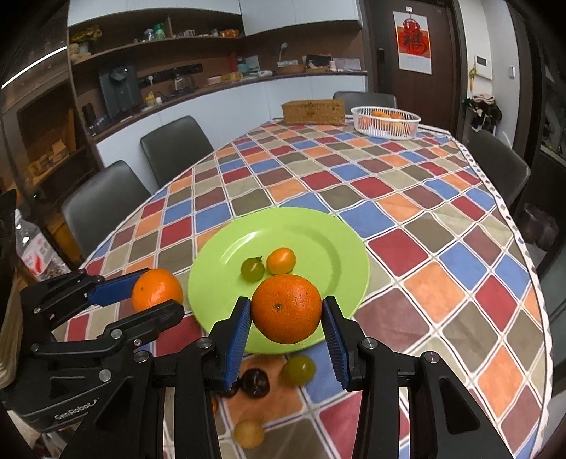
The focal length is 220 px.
The spot at x=250, y=336 and the spot at x=264, y=194: which is further from the camera?
Answer:
the spot at x=264, y=194
Need depth of the spot at x=469, y=232 from the camera. Give it in m.
Answer:
approximately 0.268 m
Estimate the camera's range to the spot at x=216, y=192. Give it in m.
Answer:
approximately 0.454 m
Depth of the spot at x=394, y=274 from the viewer in m?
Answer:
approximately 0.242 m
